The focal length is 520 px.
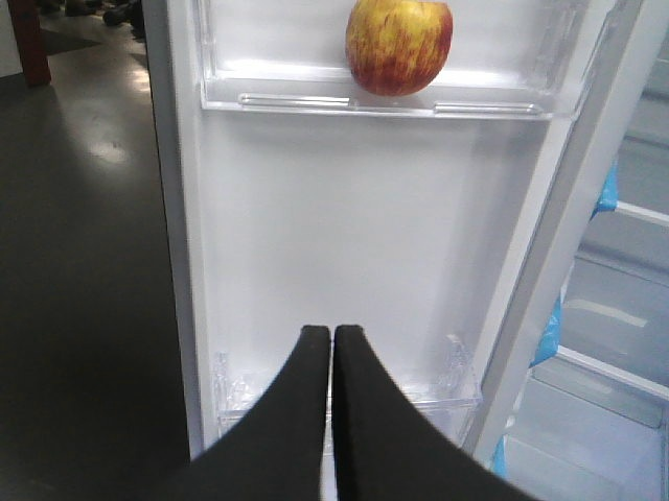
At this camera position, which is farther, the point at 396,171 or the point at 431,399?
the point at 431,399

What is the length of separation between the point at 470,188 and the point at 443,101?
0.132 meters

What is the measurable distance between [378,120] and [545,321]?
10.05 inches

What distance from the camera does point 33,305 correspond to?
148.9cm

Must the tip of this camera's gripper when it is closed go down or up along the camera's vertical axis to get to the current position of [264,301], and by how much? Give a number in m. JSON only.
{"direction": "down", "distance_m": 0.036}

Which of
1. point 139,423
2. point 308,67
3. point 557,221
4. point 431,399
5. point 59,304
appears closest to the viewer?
point 308,67

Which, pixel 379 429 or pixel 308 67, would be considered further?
pixel 308 67

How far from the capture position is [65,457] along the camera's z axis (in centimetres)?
114.3

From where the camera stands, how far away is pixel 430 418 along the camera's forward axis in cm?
62.3

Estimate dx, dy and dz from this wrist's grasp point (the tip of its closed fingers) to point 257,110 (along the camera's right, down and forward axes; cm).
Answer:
(-5.0, -11.3, 22.3)

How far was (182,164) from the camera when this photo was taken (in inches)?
15.54

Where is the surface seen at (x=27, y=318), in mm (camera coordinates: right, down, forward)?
(-846, 232, 1452)

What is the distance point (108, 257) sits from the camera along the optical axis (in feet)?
5.433

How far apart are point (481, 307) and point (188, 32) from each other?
0.387 metres

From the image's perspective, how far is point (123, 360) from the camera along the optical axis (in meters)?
1.349

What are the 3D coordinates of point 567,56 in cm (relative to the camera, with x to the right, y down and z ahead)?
(17.7, -13.5, 39.1)

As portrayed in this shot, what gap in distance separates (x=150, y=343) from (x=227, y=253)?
103.2 cm

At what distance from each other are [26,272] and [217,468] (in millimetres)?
1768

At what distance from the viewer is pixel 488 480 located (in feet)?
0.207

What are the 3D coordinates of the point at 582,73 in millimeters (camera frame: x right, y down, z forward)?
(187, -121, 388)

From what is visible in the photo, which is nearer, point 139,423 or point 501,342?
point 501,342

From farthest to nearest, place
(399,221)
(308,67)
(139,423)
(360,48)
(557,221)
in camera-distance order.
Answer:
(139,423)
(399,221)
(557,221)
(308,67)
(360,48)

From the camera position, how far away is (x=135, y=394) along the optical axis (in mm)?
1275

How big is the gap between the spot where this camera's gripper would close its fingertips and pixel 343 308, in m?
0.429

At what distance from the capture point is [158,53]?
35.5 cm

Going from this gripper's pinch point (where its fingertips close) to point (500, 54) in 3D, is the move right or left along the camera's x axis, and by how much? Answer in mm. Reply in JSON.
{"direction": "right", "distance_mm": 131}

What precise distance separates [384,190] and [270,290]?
0.498ft
